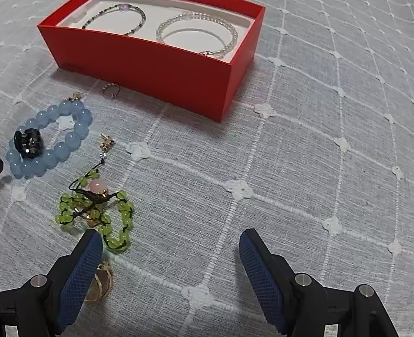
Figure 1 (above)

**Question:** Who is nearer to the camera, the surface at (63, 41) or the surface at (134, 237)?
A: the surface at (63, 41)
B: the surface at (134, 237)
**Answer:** B

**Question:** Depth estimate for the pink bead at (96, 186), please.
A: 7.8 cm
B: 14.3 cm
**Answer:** B

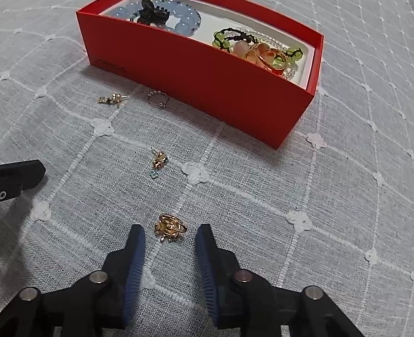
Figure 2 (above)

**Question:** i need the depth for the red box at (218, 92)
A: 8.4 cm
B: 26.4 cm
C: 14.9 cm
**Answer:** C

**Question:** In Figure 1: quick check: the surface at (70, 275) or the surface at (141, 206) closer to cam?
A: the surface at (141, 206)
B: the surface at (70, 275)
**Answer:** B

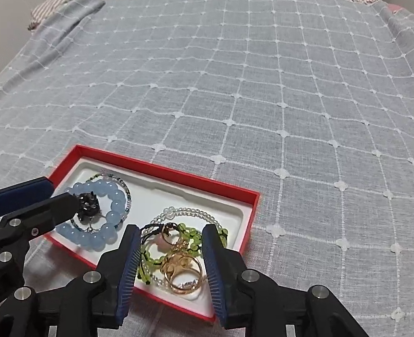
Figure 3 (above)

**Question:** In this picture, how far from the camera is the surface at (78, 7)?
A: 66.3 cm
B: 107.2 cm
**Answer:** A

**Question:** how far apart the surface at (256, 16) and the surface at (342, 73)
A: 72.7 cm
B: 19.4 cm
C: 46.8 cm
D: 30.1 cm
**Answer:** D

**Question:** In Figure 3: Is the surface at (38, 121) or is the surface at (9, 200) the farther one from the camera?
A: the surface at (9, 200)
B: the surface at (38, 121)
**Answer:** B

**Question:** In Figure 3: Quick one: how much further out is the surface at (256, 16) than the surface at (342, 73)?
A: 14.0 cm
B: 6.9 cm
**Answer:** A

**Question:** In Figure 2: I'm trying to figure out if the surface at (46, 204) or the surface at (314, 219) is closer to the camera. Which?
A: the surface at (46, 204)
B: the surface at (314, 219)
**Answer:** A

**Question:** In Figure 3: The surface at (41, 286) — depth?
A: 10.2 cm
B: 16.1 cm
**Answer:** B

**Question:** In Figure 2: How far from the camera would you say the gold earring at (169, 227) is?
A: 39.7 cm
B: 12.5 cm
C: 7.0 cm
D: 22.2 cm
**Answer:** B

